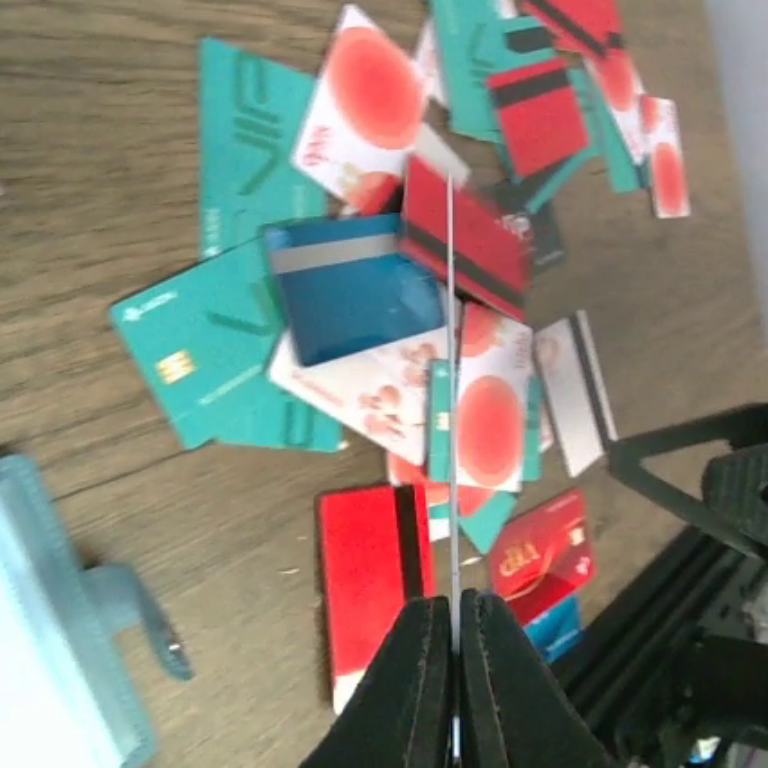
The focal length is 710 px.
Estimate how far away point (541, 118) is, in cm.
40.2
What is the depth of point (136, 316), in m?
0.230
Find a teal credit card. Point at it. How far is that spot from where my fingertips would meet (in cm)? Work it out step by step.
Where the fingertips would meet: at (455, 636), depth: about 9.5 cm
Teal credit card: at (201, 332), depth: about 24.5 cm
Forward = object depth - fingertip depth = 24.5 - 9.5 = 15.0 cm
Right of the fingertips: about -8.8 cm
Down from the fingertips: about -5.1 cm
Total distance = sqrt(forward^2 + right^2 + down^2) = sqrt(15.0^2 + (-8.8)^2 + (-5.1)^2) = 18.1 cm
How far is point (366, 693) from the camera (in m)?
0.065
